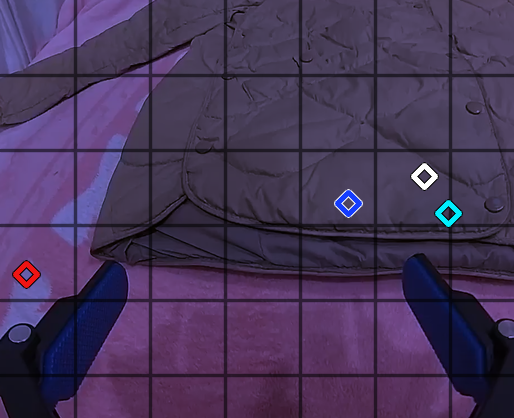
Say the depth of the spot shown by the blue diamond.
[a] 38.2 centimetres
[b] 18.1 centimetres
[b]
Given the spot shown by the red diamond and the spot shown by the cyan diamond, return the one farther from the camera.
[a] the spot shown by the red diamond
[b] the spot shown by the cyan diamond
[a]
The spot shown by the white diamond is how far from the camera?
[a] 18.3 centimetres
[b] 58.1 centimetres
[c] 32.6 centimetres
[a]
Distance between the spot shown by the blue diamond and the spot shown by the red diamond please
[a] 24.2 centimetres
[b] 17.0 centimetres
[a]
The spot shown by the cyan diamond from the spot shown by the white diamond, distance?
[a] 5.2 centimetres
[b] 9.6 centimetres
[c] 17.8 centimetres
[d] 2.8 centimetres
[d]
